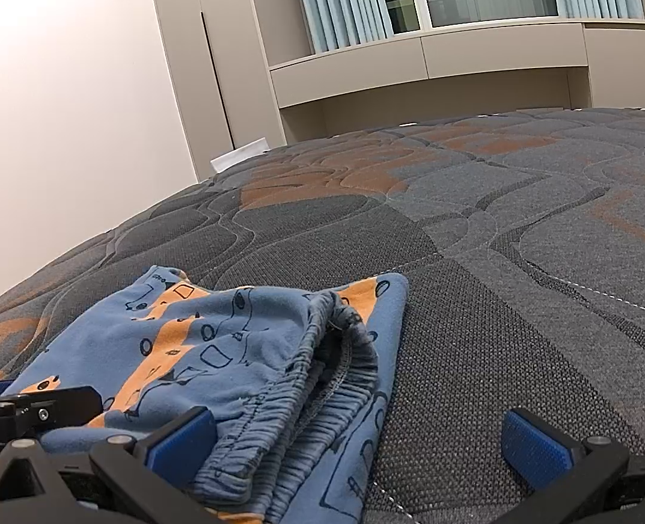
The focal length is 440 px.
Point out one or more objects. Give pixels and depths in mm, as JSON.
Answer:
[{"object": "gathered waistband", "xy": [294, 421], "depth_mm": 149}]

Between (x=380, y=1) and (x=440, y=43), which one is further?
(x=380, y=1)

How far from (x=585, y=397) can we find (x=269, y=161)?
113.5 cm

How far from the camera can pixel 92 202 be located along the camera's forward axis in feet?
5.59

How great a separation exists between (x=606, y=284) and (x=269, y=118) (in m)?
1.98

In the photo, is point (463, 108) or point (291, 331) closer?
point (291, 331)

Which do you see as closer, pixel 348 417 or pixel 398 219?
pixel 348 417

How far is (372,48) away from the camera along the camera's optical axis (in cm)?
174.5

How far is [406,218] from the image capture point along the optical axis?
42.7 centimetres

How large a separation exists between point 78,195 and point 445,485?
1870 millimetres

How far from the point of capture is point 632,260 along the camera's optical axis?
24.8 centimetres

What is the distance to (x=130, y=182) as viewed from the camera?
1894 mm

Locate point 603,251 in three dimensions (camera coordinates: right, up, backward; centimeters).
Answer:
(19.7, 1.1, -27.2)

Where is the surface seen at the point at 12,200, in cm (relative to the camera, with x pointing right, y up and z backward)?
(-115.6, 25.7, -135.6)

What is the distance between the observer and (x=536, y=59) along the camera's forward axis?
1527 mm

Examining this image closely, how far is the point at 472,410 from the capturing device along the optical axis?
6.33 inches

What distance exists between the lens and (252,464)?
124mm

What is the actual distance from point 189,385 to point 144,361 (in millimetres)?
58
